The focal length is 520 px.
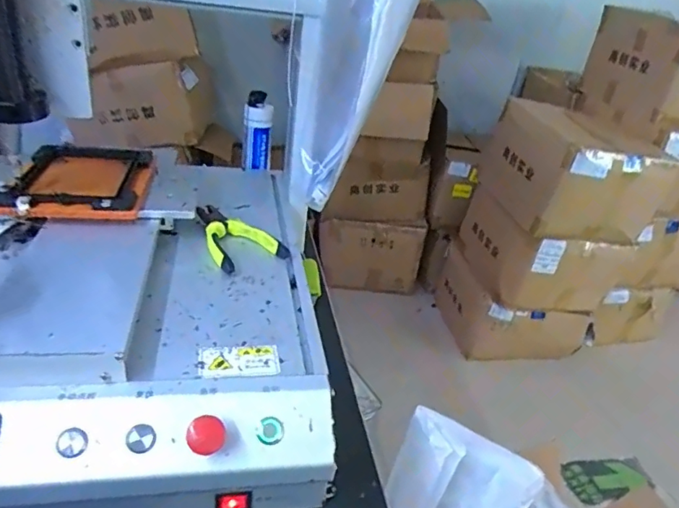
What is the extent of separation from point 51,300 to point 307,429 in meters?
0.26

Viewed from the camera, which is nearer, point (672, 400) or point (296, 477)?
point (296, 477)

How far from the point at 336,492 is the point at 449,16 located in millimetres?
1753

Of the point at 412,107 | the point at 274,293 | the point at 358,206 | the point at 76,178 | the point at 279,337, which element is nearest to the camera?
the point at 279,337

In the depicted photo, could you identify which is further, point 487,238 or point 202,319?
point 487,238

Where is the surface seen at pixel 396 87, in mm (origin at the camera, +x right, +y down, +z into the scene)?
(202, -585, 1824)

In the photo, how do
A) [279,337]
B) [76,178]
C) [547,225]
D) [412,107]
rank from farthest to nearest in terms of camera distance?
[412,107] > [547,225] > [76,178] > [279,337]

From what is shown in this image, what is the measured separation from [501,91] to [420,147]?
692mm

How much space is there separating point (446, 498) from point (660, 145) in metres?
1.50

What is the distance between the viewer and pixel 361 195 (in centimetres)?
214.6

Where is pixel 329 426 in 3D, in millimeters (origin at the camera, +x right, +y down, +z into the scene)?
(-8, 146, 439)

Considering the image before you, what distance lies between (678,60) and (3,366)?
1825 mm

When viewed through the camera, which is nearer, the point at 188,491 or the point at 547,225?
the point at 188,491

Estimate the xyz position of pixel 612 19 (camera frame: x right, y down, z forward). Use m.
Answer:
(0.906, -0.779, 1.721)

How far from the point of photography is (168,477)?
0.41 m

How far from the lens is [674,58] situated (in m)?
1.55

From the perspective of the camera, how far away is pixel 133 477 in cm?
40.1

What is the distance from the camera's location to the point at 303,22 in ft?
2.17

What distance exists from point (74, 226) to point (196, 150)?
4.845 ft

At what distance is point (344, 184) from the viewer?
2.09 m

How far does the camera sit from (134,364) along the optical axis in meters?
0.43

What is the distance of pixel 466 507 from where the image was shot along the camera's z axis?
0.69m

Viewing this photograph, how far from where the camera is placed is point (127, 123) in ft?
6.09
